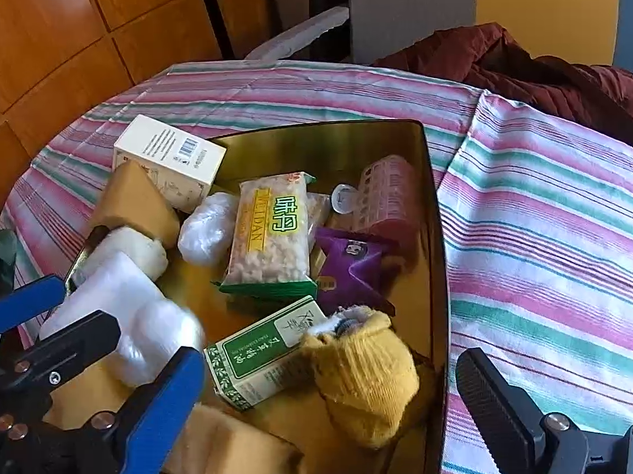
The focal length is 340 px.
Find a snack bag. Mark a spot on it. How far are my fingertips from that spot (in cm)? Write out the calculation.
Where the fingertips would meet: pixel (331, 348), depth ≈ 12.9 cm
Snack bag: pixel (270, 238), depth ≈ 21.2 cm
Forward = object depth - fingertip depth = 21.2 - 12.9 = 8.3 cm
Right of the fingertips ≈ -3.8 cm
Down from the fingertips ≈ -4.7 cm
Straight-line distance = sqrt(forward^2 + right^2 + down^2) = sqrt(8.3^2 + (-3.8)^2 + (-4.7)^2) = 10.3 cm
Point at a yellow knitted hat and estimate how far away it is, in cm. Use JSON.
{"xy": [364, 380], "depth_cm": 12.0}
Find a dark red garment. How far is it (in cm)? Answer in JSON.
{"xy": [578, 90], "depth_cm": 35.4}
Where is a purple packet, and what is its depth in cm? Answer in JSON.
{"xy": [352, 265], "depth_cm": 19.7}
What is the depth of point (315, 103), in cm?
39.5
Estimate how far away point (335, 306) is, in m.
0.192
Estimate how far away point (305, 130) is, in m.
0.273
